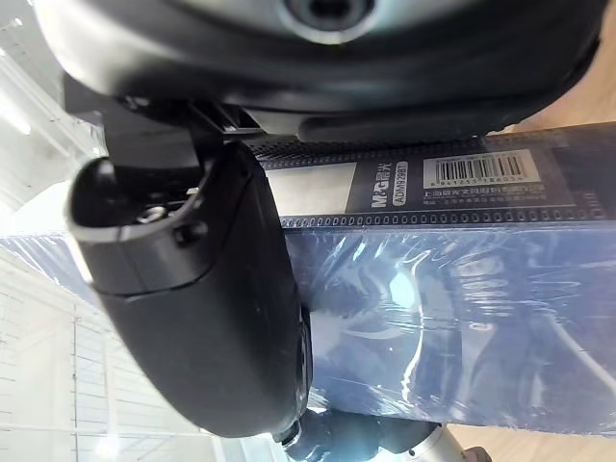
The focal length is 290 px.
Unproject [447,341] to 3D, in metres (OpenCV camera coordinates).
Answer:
(0.051, 0.041, 0.112)

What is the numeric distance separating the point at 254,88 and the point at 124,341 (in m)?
0.059

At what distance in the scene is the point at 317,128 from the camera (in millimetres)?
62

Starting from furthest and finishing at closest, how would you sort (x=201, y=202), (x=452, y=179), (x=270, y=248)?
(x=452, y=179), (x=270, y=248), (x=201, y=202)

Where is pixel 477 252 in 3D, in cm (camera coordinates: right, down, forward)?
(4.6, 0.5, 8.3)

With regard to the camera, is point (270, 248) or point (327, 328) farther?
point (327, 328)

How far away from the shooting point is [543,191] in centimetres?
8.3

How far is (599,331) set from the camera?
0.093 metres

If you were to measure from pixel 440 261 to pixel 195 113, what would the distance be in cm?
7.5

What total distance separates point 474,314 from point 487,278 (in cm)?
1.8

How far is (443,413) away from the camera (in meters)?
0.154

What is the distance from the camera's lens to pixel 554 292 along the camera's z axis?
0.280 ft

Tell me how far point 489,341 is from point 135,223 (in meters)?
0.118

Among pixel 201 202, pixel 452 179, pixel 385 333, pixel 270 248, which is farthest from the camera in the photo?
pixel 385 333

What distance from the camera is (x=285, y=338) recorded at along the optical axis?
0.268 ft

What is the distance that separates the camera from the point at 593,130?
0.338ft

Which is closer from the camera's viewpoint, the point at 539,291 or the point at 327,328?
the point at 539,291

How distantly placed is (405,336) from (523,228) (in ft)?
0.200

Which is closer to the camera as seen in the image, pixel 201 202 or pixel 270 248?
pixel 201 202

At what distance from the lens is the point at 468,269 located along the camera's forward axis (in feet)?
0.286

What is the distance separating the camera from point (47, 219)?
0.436ft

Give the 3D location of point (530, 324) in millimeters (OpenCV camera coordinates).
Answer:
(72, 30, 97)

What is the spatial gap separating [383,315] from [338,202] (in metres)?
0.047
